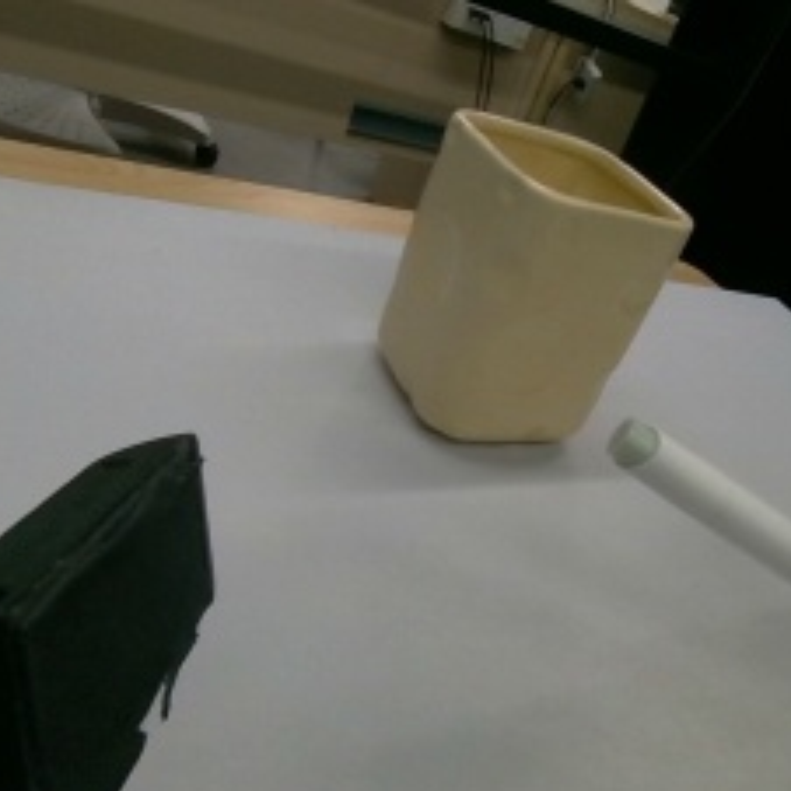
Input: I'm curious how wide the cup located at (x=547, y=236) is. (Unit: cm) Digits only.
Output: 9.8
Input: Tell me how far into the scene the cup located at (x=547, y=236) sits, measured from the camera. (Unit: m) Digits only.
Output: 0.249
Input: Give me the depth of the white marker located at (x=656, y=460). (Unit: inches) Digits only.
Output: 6.9
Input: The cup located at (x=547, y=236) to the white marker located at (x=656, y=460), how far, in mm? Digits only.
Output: 102
